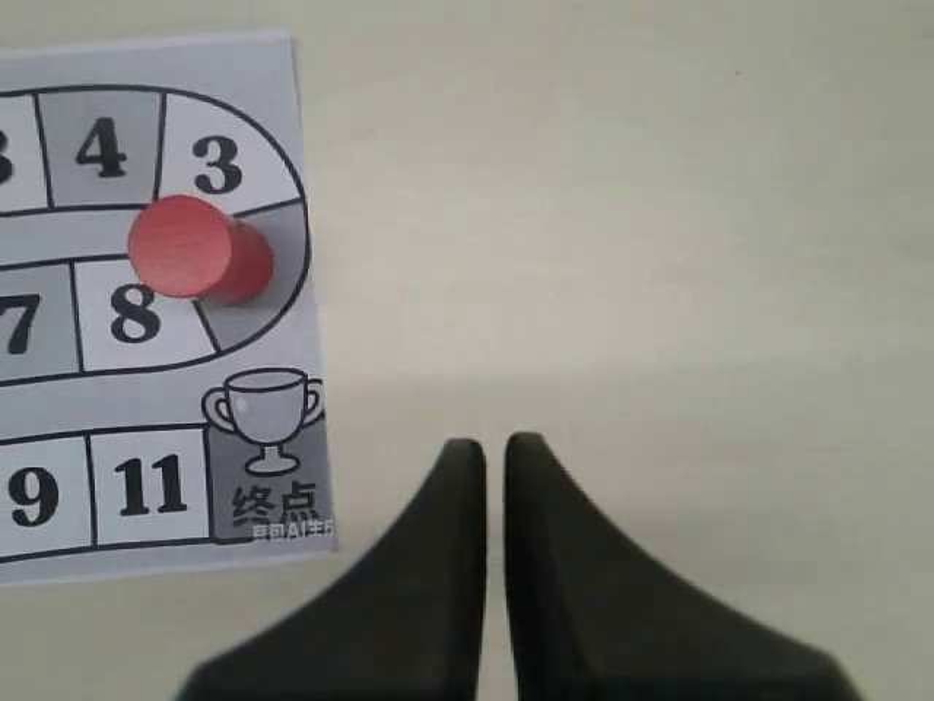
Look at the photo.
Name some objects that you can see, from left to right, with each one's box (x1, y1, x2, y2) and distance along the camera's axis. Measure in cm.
1. paper board game sheet: [0, 35, 336, 586]; 29.2 cm
2. red cylinder: [128, 196, 274, 304]; 23.5 cm

